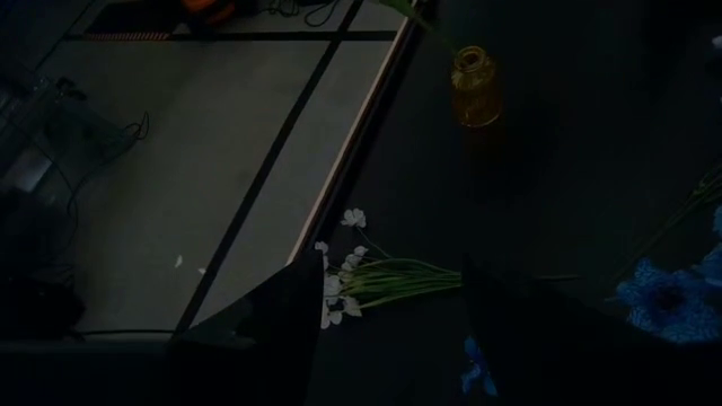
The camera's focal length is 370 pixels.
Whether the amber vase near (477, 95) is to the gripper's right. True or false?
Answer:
True
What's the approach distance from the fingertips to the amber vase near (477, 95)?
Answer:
36.3 centimeters ahead.
